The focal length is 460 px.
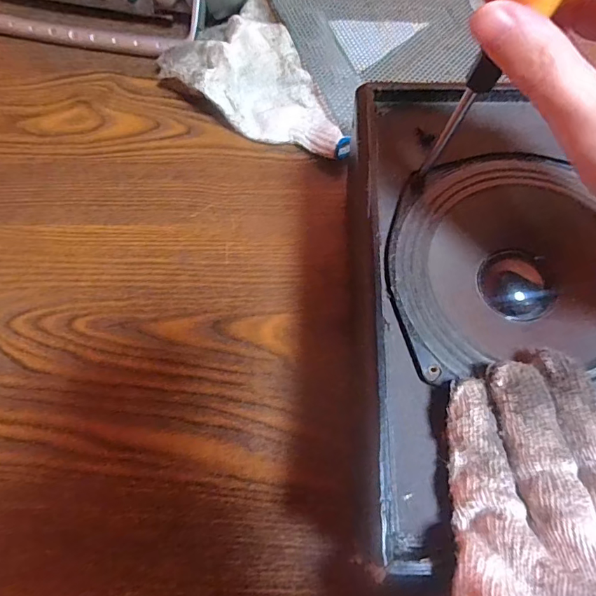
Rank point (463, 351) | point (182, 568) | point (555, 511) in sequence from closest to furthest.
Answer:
point (555, 511)
point (463, 351)
point (182, 568)

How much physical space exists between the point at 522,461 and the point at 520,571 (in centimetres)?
3.5

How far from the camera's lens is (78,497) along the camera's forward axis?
26.9 centimetres

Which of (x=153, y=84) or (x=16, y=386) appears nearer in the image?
(x=16, y=386)

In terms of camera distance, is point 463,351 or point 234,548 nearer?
point 463,351

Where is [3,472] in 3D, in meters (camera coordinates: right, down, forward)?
(-0.172, 0.102, 0.273)

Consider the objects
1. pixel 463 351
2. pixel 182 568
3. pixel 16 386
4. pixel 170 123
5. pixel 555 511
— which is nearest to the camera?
pixel 555 511

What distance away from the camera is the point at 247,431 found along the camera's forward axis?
27.9cm

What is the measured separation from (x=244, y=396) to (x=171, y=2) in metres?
0.33

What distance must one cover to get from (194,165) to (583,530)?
1.055ft

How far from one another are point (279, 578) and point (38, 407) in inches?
6.91

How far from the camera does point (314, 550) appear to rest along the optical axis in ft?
0.83

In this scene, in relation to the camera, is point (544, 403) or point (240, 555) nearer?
point (544, 403)

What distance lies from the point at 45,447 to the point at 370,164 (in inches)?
9.83

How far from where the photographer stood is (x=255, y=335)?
0.985ft

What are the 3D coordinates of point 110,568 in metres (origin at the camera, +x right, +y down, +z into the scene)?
(-0.102, 0.147, 0.255)

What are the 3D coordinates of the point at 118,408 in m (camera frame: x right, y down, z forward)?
(-0.111, 0.068, 0.287)

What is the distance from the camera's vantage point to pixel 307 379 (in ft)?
0.95

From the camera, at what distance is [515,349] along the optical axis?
0.676 feet

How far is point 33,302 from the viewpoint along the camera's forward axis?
315mm

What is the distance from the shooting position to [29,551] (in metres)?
0.26

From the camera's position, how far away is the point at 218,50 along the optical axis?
35.2cm

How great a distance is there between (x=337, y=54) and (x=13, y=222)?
28.4 cm
